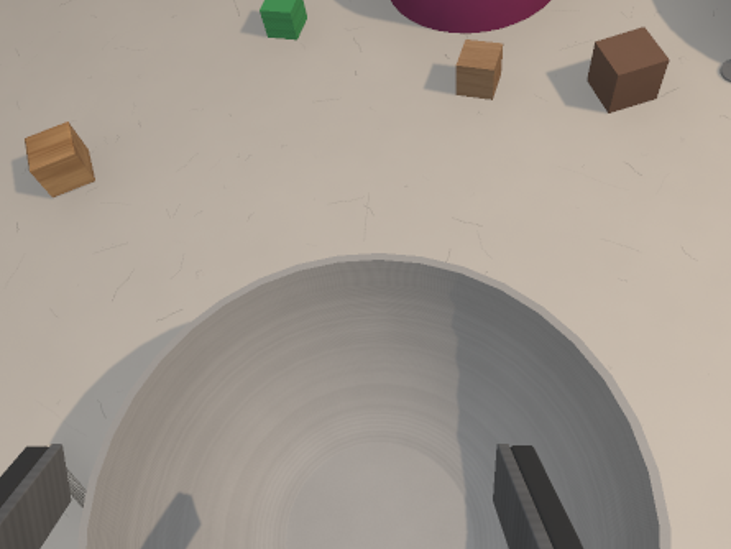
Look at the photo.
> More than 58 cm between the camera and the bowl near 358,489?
no
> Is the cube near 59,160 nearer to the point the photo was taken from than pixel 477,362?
no
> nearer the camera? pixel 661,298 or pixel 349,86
pixel 661,298
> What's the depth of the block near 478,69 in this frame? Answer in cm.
36.2 cm
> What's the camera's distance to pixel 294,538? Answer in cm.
26.6 cm
